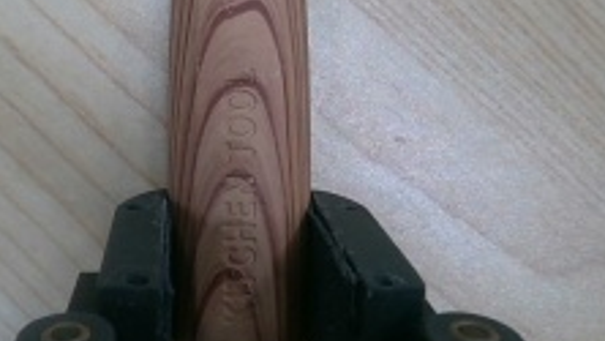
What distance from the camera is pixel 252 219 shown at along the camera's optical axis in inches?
3.34

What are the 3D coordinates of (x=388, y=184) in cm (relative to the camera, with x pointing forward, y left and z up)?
(11.4, -1.5, -0.3)

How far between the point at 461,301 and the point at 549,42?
5.0 cm

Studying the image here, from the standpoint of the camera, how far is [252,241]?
0.278 ft

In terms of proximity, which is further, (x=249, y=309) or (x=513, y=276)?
(x=513, y=276)

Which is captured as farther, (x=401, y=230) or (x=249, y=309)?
(x=401, y=230)

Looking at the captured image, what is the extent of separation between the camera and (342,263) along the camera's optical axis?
78mm

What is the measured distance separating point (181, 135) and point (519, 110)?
6.6 centimetres

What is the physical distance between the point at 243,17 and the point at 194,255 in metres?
0.03

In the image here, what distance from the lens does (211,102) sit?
8.5cm

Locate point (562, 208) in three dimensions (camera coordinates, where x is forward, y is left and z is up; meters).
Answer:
(0.120, -0.048, -0.008)

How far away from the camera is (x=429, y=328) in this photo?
7.3 cm

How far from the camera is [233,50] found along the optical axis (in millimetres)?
85

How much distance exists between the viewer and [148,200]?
89 mm

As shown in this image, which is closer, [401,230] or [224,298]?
[224,298]

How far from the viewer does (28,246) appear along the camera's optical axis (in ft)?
0.33

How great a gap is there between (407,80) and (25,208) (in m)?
0.07

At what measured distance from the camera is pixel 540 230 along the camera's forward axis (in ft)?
0.39

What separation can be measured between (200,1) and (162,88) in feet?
0.08

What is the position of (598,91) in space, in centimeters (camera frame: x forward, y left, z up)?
(12.1, -5.3, 1.4)

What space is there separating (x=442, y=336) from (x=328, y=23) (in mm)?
62
